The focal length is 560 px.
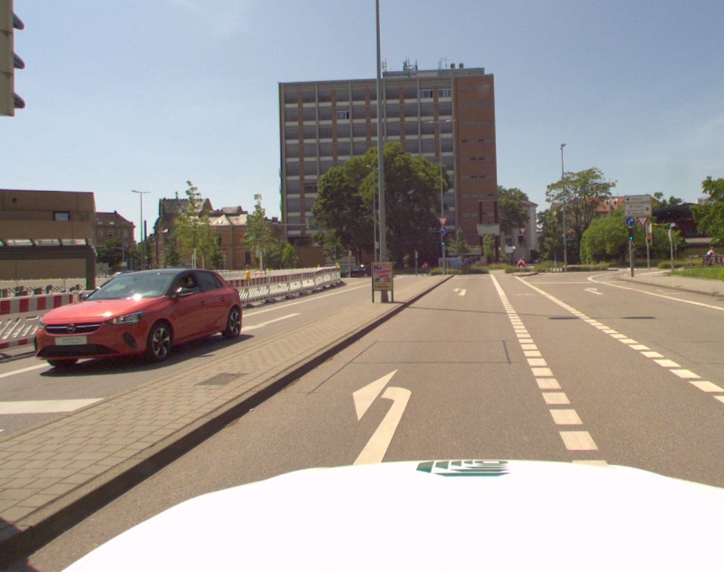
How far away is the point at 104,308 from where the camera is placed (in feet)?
30.4

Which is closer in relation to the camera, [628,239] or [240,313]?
[240,313]

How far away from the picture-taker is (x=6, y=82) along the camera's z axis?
3942 millimetres

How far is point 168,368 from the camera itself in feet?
29.0

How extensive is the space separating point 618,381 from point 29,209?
4845cm

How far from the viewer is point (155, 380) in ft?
25.5

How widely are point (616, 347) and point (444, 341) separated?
9.97 ft

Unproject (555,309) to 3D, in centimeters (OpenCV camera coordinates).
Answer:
(573, 70, 1578)

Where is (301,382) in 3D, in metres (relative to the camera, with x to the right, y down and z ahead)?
(-0.68, 1.17, 7.19)

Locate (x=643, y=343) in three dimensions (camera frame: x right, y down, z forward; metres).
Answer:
(4.88, 1.01, 9.05)

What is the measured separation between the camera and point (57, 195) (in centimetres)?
4648

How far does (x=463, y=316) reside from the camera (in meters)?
14.3

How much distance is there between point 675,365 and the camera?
721 cm

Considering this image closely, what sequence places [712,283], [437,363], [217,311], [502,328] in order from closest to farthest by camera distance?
[437,363] → [217,311] → [502,328] → [712,283]

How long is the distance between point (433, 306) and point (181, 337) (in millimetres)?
9158

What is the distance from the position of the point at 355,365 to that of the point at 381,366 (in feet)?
1.23

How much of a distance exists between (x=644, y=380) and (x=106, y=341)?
7.49m

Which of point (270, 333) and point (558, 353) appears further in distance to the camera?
point (270, 333)

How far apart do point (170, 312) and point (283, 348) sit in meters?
1.93

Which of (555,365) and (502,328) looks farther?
(502,328)

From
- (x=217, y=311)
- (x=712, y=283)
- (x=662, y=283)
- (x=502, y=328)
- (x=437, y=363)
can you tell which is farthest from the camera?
(x=662, y=283)

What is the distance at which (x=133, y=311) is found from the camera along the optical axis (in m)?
9.15

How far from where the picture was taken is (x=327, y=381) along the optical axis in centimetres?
724
